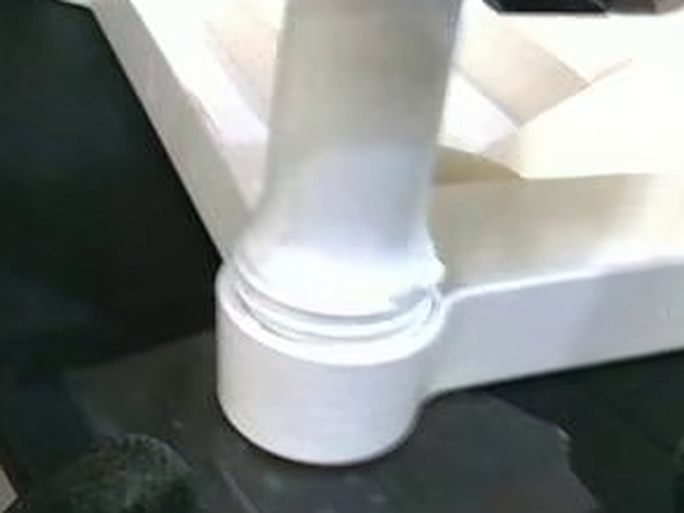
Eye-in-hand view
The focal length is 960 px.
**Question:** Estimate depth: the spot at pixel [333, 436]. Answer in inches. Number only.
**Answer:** 8.6

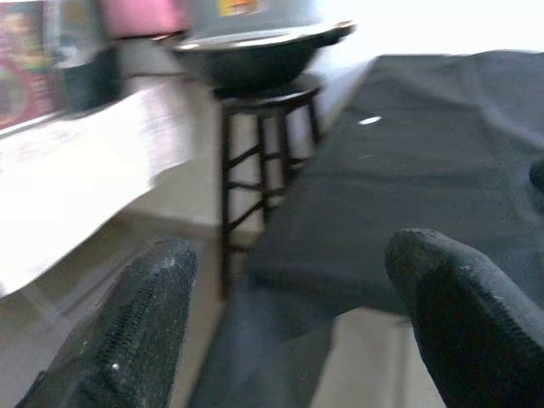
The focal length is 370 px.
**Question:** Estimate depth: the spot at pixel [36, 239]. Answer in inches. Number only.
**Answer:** 23.9

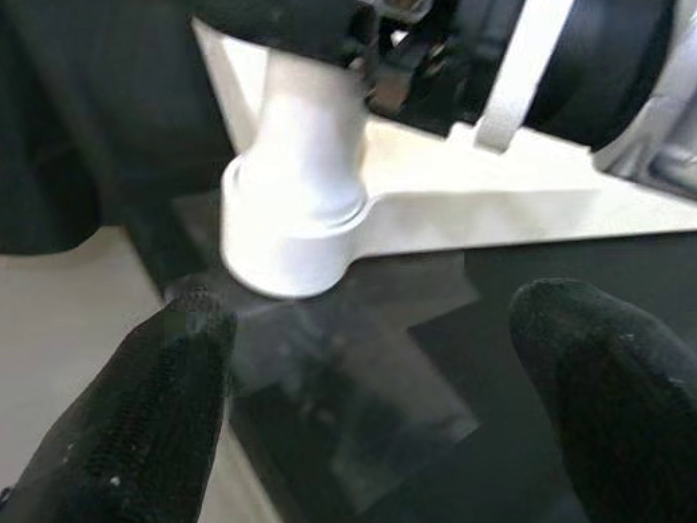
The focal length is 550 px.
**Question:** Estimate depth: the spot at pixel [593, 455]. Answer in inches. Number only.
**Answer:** 3.0

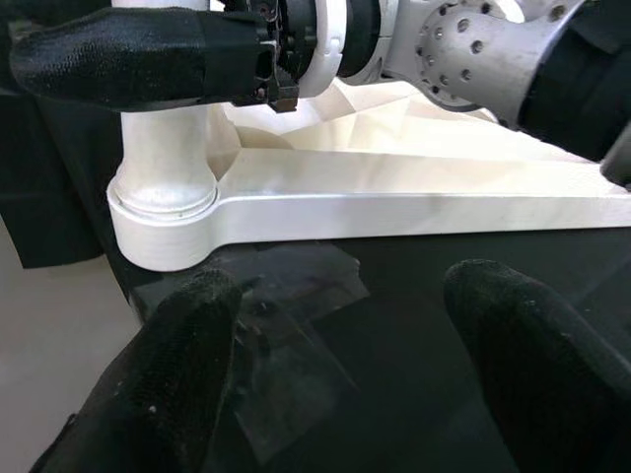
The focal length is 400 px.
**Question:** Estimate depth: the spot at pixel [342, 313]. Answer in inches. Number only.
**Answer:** 8.9

